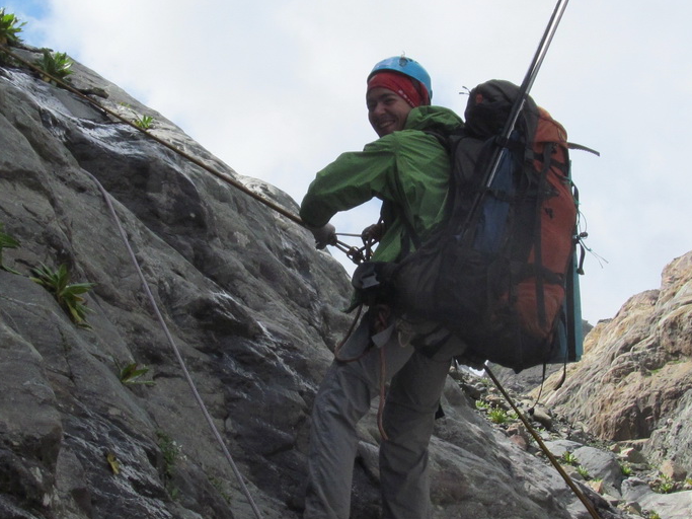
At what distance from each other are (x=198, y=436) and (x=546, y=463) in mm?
6419

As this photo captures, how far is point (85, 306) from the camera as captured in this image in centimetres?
772

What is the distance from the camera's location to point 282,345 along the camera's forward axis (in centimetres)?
936

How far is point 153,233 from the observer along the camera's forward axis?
993cm

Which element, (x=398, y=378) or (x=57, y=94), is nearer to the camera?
(x=398, y=378)

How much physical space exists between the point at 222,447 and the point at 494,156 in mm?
2256

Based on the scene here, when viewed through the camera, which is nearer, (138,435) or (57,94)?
(138,435)

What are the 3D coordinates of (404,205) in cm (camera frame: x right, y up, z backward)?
(34, 32, -738)

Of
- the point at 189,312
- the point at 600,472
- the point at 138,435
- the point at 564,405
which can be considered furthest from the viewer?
the point at 564,405

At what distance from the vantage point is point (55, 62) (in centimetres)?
1247

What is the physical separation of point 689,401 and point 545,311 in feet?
70.4

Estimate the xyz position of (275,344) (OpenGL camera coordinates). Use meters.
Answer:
(-0.53, -0.63, -9.27)

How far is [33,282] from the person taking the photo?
7.31 m

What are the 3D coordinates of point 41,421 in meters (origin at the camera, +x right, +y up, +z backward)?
(-1.40, -0.74, -5.72)

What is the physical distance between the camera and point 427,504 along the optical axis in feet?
24.9

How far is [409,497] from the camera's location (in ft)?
24.7

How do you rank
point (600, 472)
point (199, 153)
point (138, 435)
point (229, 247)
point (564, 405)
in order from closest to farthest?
point (138, 435)
point (229, 247)
point (199, 153)
point (600, 472)
point (564, 405)

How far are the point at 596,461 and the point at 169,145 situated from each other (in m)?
10.6

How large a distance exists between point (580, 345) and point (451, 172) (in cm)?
129

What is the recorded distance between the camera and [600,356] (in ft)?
104

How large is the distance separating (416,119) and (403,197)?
26.5 inches

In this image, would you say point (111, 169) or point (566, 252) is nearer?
point (566, 252)

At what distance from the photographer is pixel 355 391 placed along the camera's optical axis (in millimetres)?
7392
